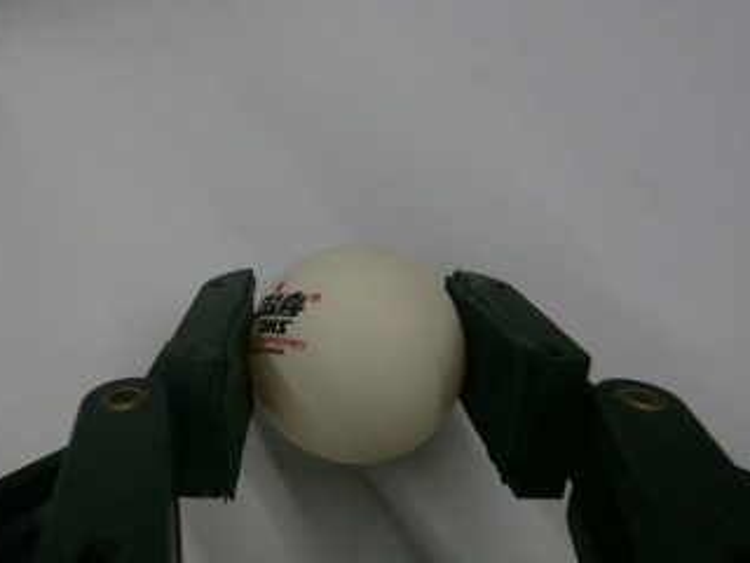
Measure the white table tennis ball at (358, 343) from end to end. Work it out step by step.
Actual size ≈ 3.1 cm
Edges: (358, 247), (358, 463)
Apparent size = 463 - 247 = 216 px
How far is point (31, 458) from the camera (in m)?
0.10
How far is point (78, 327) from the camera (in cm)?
11.5
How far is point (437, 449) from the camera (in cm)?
10.7
